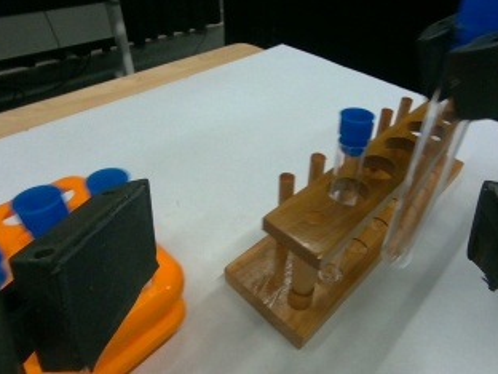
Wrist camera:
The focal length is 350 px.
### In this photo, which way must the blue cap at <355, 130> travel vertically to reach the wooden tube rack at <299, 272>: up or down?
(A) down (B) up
A

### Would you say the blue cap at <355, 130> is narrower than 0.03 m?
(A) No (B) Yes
B

